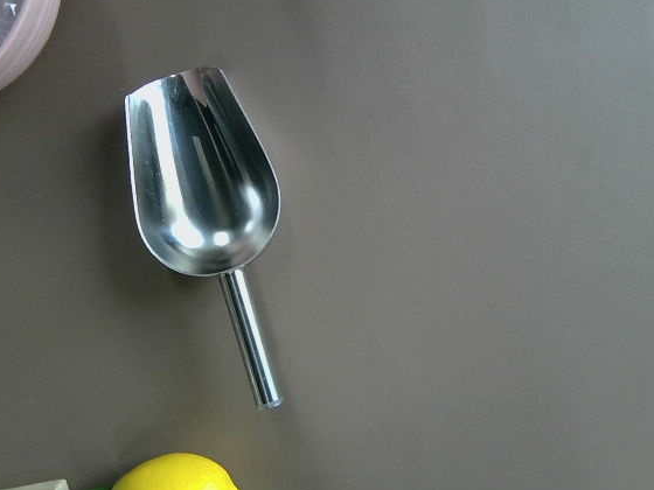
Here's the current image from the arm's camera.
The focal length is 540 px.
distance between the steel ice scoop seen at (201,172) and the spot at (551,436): 33.6 cm.
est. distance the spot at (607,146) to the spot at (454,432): 24.5 cm.
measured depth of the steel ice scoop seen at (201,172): 37.3 cm.
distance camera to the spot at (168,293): 40.4 cm.
